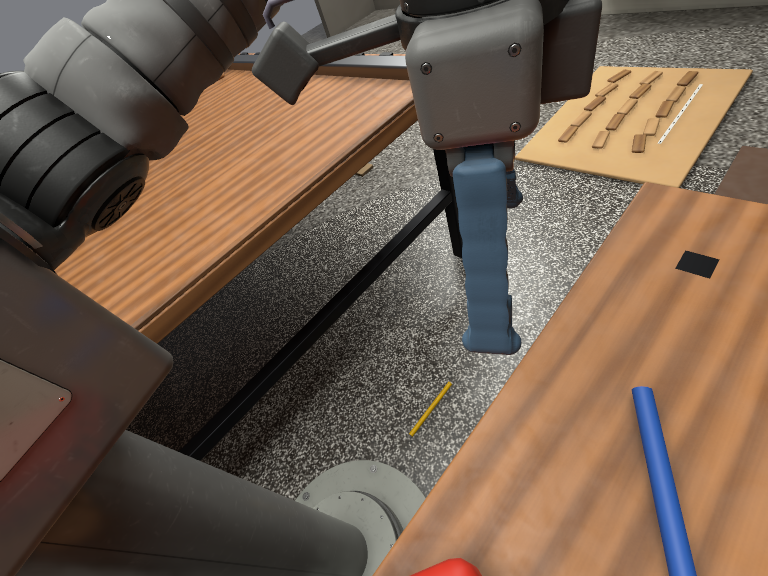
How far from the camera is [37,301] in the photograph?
0.884 ft

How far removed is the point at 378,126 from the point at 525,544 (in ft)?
3.058

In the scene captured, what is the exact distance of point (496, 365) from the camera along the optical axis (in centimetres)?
136.8

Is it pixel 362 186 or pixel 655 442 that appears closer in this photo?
pixel 655 442

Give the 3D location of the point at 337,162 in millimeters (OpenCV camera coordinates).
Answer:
(-117, -316, 915)

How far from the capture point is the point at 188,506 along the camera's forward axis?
453mm

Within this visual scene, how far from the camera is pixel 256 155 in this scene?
1100mm

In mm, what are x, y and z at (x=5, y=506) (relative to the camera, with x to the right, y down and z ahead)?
(-280, 162, 269)

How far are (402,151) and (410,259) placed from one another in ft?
3.473

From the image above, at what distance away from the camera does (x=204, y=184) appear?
3.522ft

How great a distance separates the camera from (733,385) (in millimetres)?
388

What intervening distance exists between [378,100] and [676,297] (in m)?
0.950

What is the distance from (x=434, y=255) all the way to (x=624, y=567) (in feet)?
5.083

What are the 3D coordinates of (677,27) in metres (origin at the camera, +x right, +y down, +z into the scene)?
(2.064, -1.832, 2.553)

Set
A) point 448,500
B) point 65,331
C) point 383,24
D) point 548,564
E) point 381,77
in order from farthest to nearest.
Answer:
point 381,77, point 448,500, point 548,564, point 65,331, point 383,24

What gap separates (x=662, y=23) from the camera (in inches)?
104.23

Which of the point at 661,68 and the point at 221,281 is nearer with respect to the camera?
the point at 221,281

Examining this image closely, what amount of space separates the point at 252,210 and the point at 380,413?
878mm

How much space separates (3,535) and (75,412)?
0.091 metres

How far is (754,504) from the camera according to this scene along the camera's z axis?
326mm

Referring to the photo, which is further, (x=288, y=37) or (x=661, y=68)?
(x=661, y=68)

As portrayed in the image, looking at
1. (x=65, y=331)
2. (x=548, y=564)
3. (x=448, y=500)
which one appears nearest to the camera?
(x=65, y=331)

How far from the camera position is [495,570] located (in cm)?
34.7
